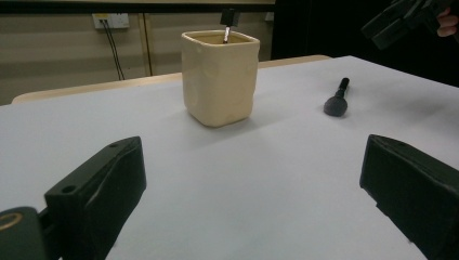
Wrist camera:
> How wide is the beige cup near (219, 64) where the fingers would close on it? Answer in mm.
94 millimeters
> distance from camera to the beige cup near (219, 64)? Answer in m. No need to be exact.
0.26 meters
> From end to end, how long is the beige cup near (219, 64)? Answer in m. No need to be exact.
0.14 meters
